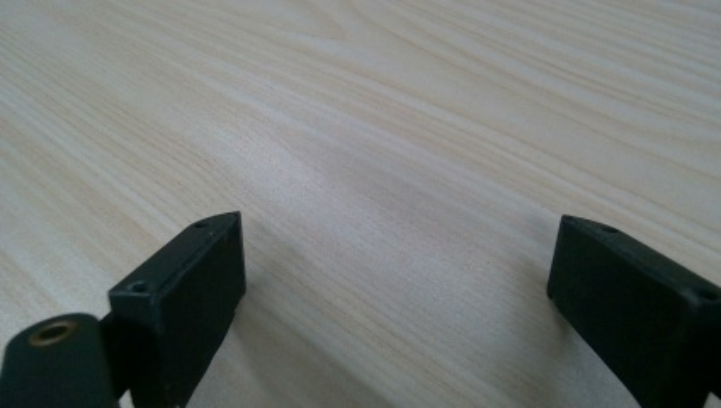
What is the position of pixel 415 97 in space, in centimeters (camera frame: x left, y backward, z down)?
(-2.0, -13.5, -3.9)

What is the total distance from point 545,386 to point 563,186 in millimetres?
61

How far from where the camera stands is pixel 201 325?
6.8 centimetres

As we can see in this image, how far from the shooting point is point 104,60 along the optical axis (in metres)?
0.14

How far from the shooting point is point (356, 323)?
0.10 meters

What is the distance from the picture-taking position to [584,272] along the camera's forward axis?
0.07 metres

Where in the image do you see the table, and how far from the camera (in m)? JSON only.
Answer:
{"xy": [383, 102], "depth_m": 0.134}

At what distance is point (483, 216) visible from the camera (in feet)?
0.37

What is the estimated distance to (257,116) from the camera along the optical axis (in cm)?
13.0

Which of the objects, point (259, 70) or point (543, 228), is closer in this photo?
point (543, 228)

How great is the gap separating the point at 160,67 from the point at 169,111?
0.02 metres

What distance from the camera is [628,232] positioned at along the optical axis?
0.11m

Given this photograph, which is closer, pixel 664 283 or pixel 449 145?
pixel 664 283

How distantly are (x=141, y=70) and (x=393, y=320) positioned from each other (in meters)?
0.13

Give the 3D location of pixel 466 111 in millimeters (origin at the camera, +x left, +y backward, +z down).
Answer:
(-38, -132, -33)

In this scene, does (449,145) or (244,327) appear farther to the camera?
(449,145)

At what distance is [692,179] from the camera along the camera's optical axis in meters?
0.12

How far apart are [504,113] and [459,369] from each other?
88 millimetres
